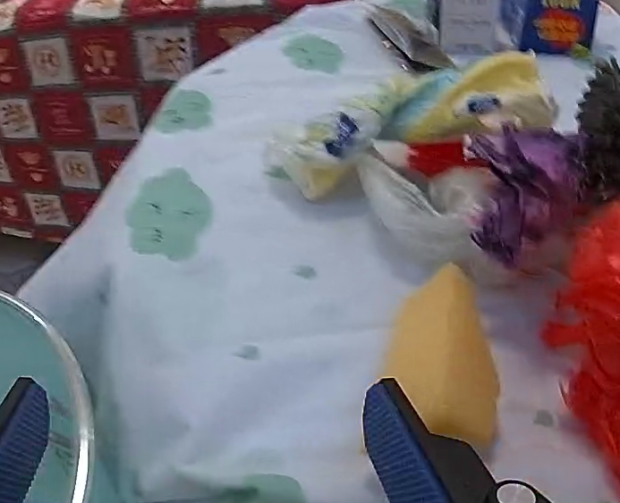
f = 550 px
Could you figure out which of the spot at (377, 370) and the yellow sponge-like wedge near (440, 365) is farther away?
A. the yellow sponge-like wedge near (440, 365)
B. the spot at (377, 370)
B.

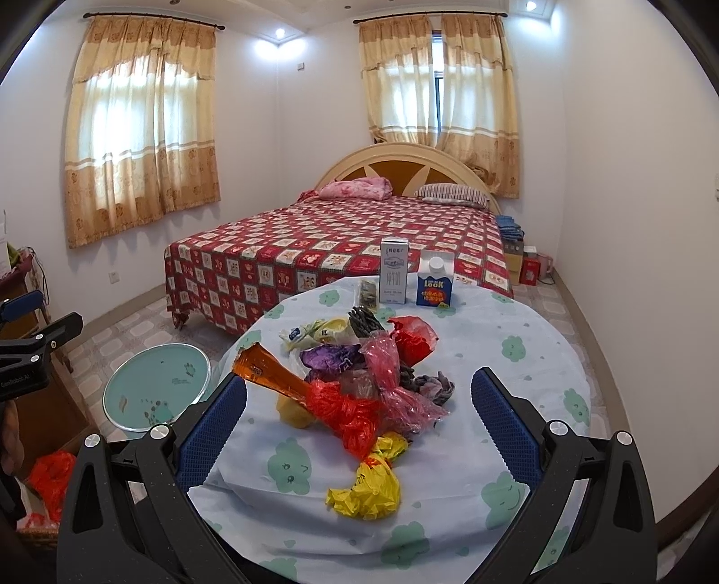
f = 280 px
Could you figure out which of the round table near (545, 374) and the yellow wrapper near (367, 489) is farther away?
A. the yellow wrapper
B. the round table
B.

